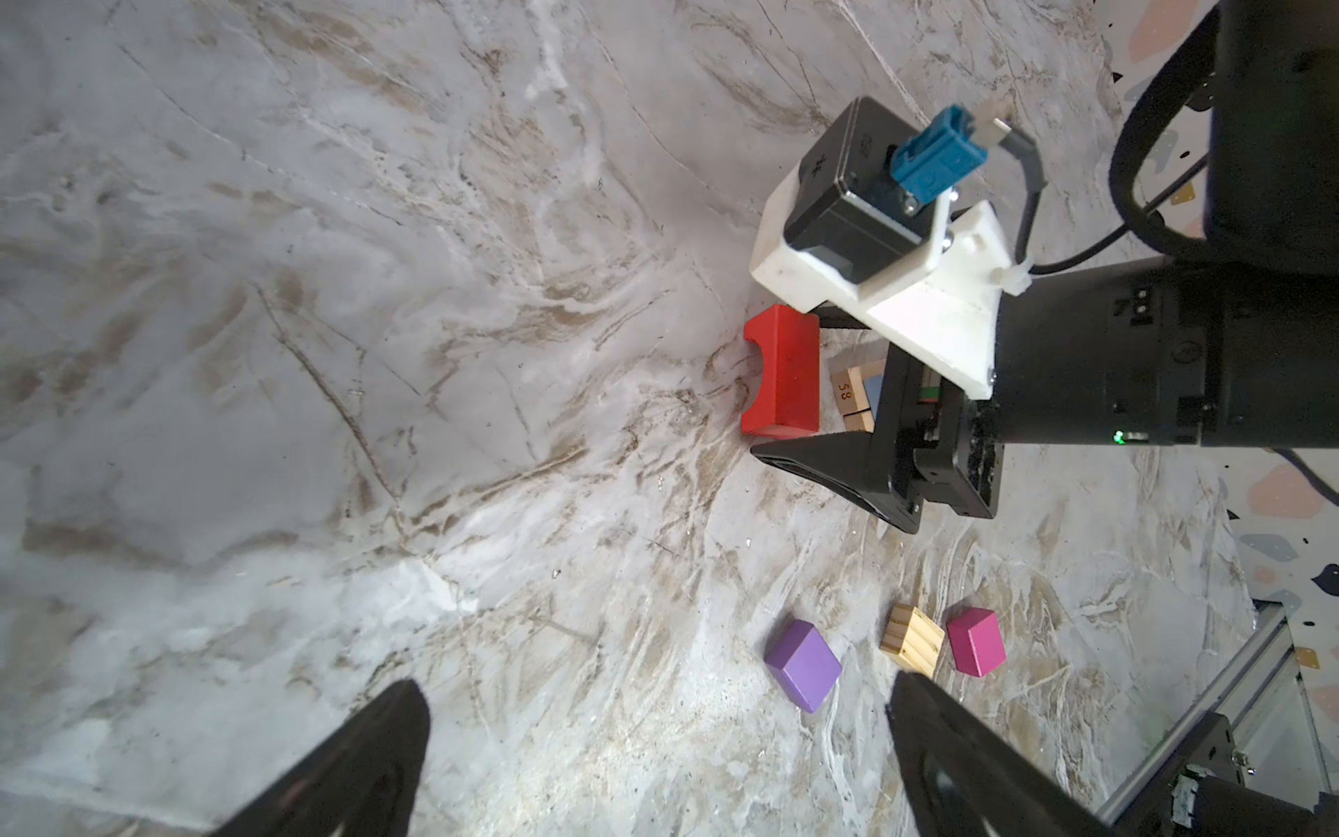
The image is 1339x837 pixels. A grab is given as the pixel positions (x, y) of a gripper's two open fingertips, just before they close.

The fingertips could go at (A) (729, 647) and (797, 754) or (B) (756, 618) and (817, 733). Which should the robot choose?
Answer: B

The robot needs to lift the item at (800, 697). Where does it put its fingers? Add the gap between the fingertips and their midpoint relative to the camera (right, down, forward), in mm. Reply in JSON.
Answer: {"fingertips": [[769, 705], [824, 624]], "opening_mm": 52, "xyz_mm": [71, 114, 256]}

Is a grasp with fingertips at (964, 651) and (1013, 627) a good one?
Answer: No

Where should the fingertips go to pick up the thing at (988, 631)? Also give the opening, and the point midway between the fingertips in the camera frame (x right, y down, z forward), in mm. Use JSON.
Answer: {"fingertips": [[968, 693], [969, 588]], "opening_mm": 61, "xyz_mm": [200, 125, 314]}

